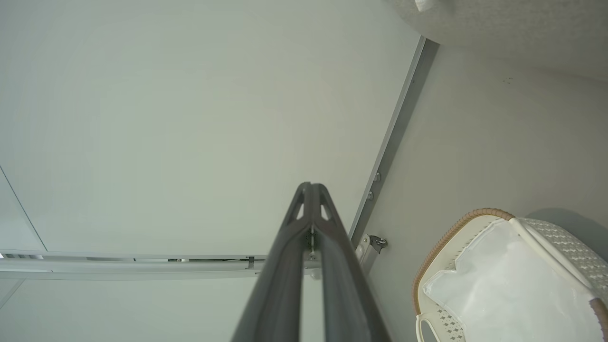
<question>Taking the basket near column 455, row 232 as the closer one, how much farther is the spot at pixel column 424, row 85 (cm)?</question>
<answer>Roughly 29.9 centimetres farther from the camera.</answer>
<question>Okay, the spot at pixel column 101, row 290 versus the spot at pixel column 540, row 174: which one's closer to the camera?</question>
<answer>I'd say the spot at pixel column 540, row 174.</answer>
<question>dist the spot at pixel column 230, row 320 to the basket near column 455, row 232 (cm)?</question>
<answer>roughly 68.8 centimetres</answer>
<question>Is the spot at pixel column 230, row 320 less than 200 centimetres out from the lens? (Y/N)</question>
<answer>Y</answer>
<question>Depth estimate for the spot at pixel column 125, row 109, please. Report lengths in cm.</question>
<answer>Roughly 61.2 centimetres.</answer>
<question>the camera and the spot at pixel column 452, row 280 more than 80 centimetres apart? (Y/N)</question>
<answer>N</answer>
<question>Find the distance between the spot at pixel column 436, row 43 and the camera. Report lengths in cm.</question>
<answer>65.0 centimetres from the camera.</answer>
